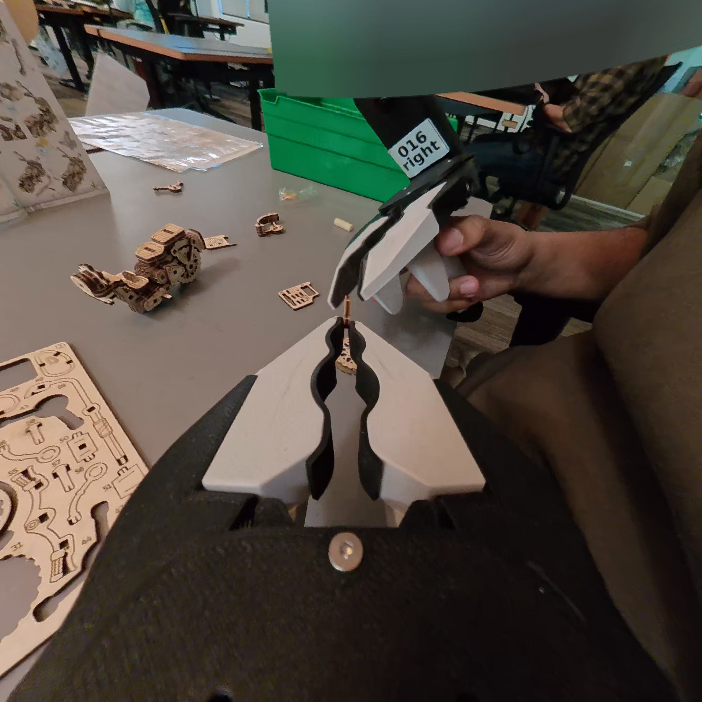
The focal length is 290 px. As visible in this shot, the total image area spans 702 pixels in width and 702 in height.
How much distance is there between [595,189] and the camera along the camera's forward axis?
332.1 cm

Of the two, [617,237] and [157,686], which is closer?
[157,686]

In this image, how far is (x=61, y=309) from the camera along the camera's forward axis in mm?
232

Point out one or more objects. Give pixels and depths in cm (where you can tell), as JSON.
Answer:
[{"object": "green bin", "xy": [323, 148], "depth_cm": 45.7}, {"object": "small wooden gear", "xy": [346, 359]}, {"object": "partly built wooden model", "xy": [148, 271], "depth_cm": 23.1}, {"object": "thin wooden pin", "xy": [347, 308], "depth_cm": 15.3}]

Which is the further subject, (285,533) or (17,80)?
(17,80)

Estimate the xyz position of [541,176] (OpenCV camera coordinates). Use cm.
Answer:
(99.6, -91.5, 154.1)

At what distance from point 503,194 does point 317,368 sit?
6.657ft

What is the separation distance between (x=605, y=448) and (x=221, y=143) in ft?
2.342

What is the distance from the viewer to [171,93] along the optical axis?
3172 mm

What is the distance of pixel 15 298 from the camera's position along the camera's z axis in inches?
9.12

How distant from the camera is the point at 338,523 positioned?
0.160 meters

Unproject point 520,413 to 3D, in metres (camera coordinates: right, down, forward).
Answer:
(0.111, 0.041, 0.194)

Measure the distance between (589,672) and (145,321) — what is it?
0.286 meters

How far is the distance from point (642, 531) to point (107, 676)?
0.164 meters

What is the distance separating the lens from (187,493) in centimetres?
6.3

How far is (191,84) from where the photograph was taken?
10.558 feet

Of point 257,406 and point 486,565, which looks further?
point 257,406

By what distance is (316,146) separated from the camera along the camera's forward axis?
458mm
